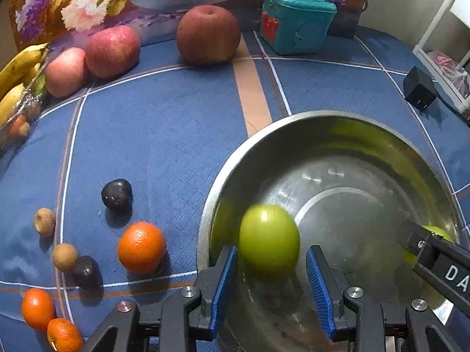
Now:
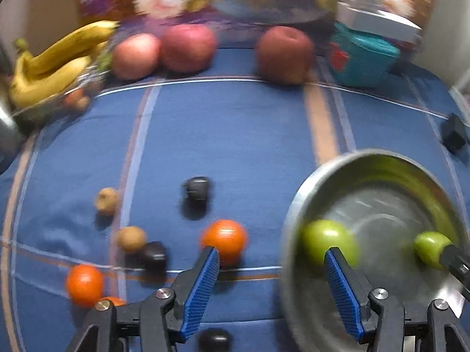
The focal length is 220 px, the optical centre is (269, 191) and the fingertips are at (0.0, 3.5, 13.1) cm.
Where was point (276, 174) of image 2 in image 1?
[202, 162]
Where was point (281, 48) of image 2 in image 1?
[198, 27]
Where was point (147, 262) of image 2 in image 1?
[80, 279]
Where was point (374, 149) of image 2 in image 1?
[314, 112]
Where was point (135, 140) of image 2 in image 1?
[68, 155]
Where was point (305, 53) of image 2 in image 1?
[226, 27]
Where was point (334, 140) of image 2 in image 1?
[269, 112]
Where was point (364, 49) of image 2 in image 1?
[291, 9]
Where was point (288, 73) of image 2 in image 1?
[210, 51]
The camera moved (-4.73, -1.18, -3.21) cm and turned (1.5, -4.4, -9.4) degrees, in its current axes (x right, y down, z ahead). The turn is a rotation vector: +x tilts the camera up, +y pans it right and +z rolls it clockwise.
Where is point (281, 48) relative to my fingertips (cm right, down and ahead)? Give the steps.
Match in image 1: (198, 27)
Lens distortion: too large to triangulate
Depth by eye ≈ 21.5 cm
Right of the camera ≈ 1.4 cm
Down from the camera ≈ -16.5 cm
From the fingertips = (right, down, depth) - fingertips = (1.4, -16.5, 21.5) - (0.0, 3.5, 13.1) = (1.4, -20.0, 8.4) cm
Would the fingertips close on that exact spot? no
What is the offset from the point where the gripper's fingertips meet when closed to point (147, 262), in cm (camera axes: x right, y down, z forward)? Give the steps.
Match in image 1: (80, 279)
Lens distortion: too large to triangulate
Depth by eye ≈ 15.4 cm
Right of the camera ≈ -10.0 cm
Down from the camera ≈ 5.8 cm
From the fingertips = (right, down, depth) - fingertips = (-10.0, 5.8, 15.4) - (0.0, 3.5, 13.1) = (-10.0, 2.3, 2.3) cm
Would the fingertips close on that exact spot? no
